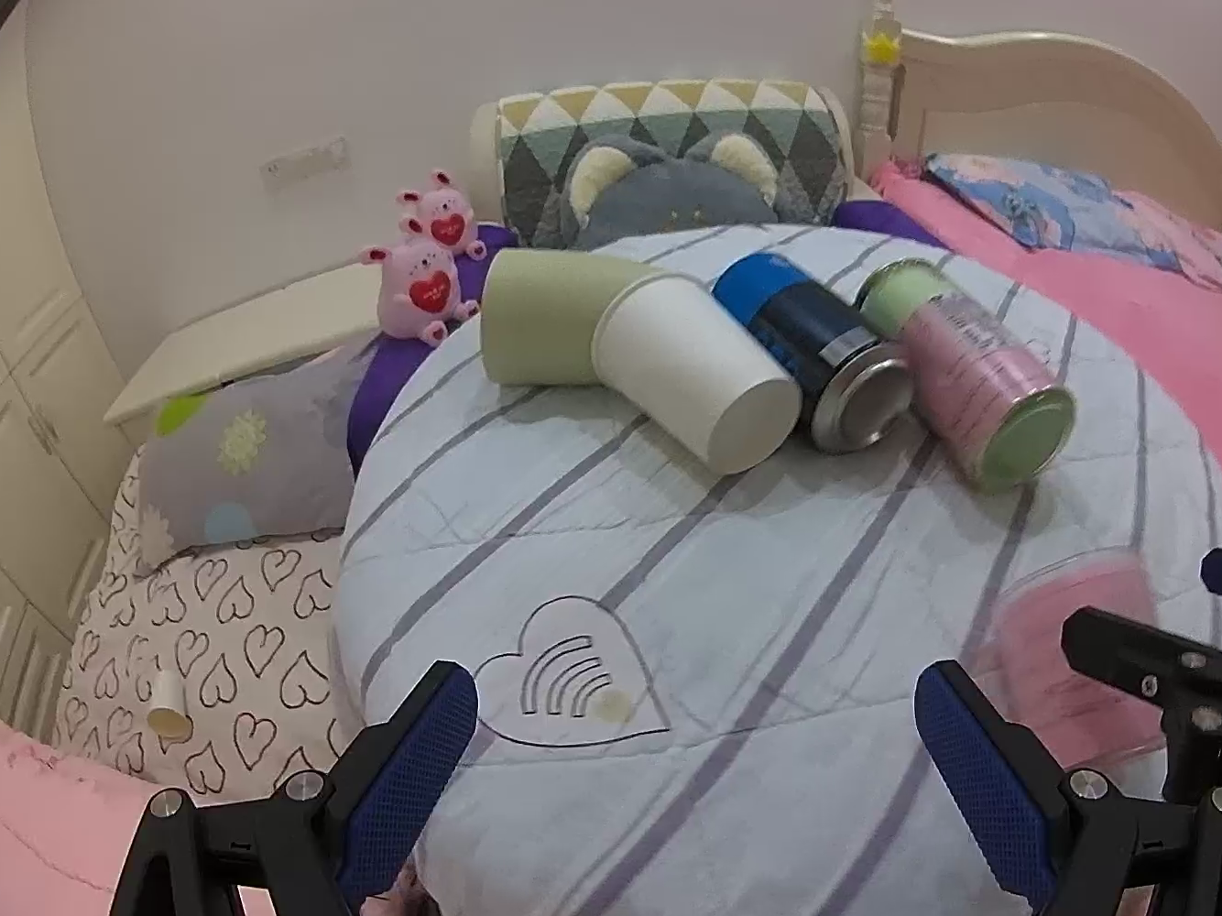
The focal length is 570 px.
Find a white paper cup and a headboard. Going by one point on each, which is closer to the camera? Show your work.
White paper cup: at (671, 349), depth ≈ 24.0 cm
Headboard: at (1068, 101), depth ≈ 94.0 cm
Compare the depths: 24.0 < 94.0
Answer: white paper cup
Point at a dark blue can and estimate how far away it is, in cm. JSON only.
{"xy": [854, 377], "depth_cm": 23.5}
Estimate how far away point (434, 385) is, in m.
0.316
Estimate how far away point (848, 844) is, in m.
0.149
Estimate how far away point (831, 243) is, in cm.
45.1
